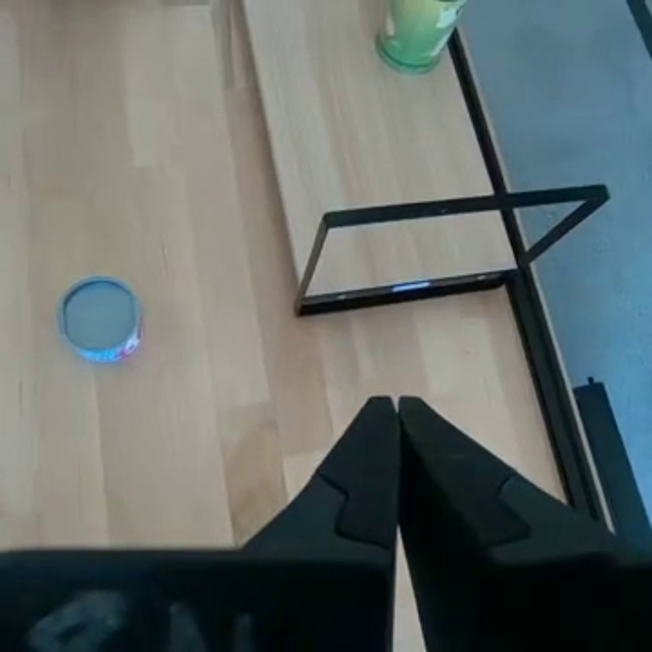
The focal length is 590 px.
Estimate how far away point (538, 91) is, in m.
1.766
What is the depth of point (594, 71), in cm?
183.3
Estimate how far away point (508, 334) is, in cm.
55.7
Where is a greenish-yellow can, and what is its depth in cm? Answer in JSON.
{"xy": [428, 37], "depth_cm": 53.5}
